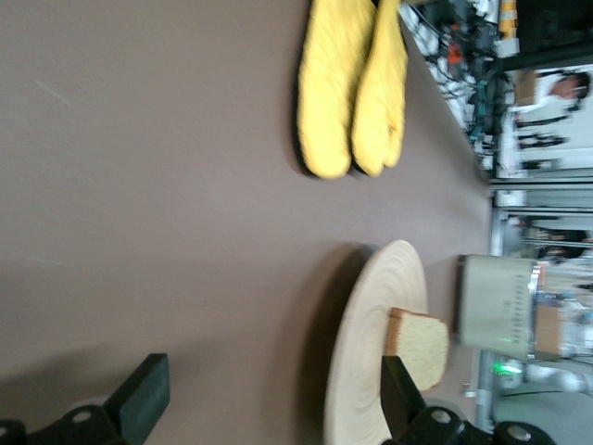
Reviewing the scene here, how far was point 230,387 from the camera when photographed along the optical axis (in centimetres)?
26.3

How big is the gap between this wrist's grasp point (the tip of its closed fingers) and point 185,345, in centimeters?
9.0

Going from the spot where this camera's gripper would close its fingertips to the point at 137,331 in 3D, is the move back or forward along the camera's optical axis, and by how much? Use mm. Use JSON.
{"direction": "forward", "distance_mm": 36}

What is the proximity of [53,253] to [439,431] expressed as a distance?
6.74 inches

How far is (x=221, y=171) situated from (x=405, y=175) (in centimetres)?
39.3

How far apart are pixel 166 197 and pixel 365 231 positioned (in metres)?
0.288

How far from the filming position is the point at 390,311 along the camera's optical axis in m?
0.443

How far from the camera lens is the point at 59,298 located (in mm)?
167

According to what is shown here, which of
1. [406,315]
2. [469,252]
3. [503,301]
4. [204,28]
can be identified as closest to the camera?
[204,28]

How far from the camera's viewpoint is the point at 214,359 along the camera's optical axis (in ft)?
0.816

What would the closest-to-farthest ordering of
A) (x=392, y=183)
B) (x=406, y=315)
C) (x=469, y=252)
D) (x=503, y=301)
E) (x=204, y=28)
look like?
1. (x=204, y=28)
2. (x=406, y=315)
3. (x=392, y=183)
4. (x=503, y=301)
5. (x=469, y=252)

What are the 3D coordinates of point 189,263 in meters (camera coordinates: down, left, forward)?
(0.024, 0.070, 0.228)

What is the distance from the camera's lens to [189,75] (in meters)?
0.221

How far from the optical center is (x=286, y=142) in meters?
0.306

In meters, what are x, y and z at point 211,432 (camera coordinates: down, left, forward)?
(0.144, 0.061, 0.249)

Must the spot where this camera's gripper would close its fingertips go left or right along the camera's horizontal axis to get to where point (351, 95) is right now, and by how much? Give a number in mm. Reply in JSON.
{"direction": "right", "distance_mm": 63}

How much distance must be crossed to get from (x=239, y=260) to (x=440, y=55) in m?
0.669

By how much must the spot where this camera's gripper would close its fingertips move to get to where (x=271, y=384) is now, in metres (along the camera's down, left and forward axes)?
(0.071, 0.014, 0.138)

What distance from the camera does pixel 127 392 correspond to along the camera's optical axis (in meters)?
0.118

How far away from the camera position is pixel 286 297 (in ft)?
1.038

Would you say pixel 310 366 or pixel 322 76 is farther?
pixel 310 366

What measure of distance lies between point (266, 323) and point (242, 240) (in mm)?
76

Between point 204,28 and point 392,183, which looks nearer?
point 204,28

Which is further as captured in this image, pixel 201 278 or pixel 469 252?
pixel 469 252

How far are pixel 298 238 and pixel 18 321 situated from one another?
21.4cm

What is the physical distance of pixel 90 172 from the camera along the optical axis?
176 mm

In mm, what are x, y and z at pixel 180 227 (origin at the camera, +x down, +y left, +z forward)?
(1, 73, 221)
